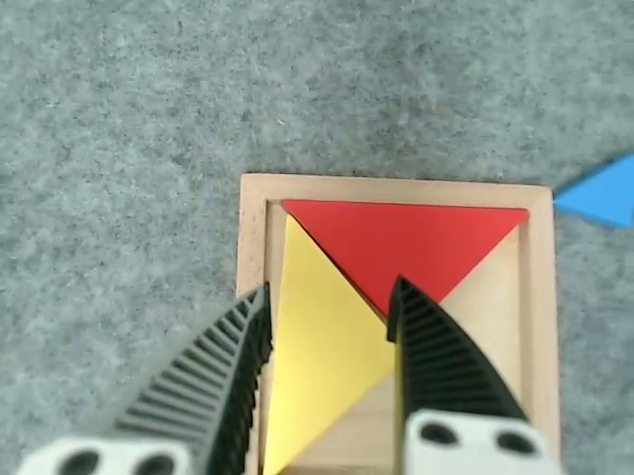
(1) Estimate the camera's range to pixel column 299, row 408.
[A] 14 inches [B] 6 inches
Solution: [B]
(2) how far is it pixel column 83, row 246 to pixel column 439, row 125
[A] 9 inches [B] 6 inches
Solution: [B]
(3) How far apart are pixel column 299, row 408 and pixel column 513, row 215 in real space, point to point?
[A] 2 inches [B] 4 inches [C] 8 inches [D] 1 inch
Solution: [B]
